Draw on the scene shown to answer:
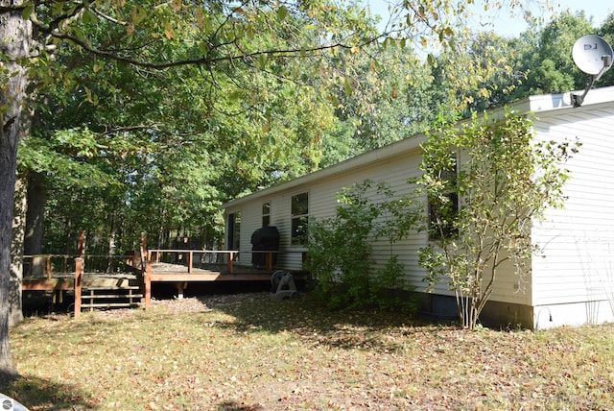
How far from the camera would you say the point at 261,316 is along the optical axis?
8.98 meters

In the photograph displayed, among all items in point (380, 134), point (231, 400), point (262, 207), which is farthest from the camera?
point (380, 134)

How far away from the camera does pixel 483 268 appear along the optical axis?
6633 millimetres

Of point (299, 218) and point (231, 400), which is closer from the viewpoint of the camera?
point (231, 400)

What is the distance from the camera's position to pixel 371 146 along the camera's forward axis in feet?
85.2

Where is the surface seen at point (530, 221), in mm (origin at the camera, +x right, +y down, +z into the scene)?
(3264, 232, 6496)

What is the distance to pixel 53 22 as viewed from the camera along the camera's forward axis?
19.1 feet

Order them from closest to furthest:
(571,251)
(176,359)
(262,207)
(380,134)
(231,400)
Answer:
1. (231,400)
2. (176,359)
3. (571,251)
4. (262,207)
5. (380,134)

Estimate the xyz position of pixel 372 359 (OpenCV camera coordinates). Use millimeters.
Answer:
(832, 1948, 5617)

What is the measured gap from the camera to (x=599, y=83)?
22.8 meters

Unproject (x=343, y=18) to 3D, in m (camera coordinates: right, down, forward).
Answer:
(0.61, -3.08, 7.32)

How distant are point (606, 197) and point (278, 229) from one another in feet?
30.2

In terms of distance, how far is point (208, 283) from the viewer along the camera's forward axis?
1345 centimetres

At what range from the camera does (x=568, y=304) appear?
692 cm

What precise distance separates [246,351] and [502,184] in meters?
4.39

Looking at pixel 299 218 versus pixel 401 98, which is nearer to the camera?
pixel 299 218

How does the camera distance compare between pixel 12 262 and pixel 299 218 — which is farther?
pixel 299 218

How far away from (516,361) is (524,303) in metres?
1.61

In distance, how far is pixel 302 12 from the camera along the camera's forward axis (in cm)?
579

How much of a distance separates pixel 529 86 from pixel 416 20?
918 inches

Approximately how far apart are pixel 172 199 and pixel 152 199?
1.90 meters

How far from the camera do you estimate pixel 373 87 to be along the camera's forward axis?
228 inches

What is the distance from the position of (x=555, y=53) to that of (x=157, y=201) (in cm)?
2229
